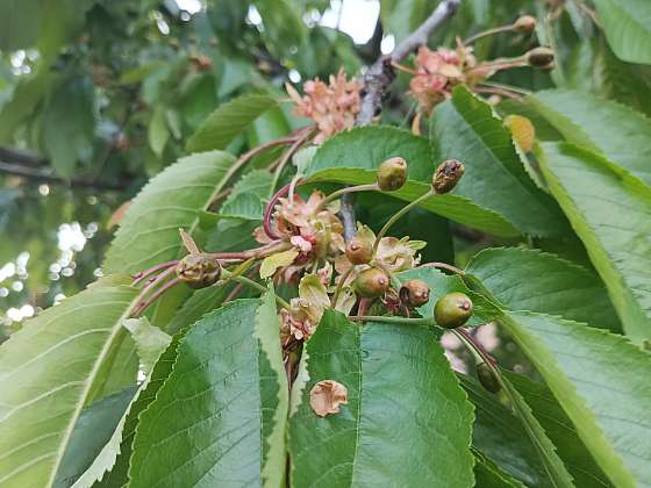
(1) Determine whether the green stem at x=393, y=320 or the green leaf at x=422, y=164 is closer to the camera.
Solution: Pretty sure it's the green stem.
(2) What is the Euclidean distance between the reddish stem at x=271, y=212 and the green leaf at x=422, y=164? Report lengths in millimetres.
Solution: It's about 44 mm.
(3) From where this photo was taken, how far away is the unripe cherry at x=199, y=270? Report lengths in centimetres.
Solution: Estimated at 20 cm.
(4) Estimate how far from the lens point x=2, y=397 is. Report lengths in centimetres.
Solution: Roughly 20 cm.
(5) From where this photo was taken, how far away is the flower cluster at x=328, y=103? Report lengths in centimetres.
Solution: 28 cm.
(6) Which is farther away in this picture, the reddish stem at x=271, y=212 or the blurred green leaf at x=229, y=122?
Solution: The farther one is the blurred green leaf.
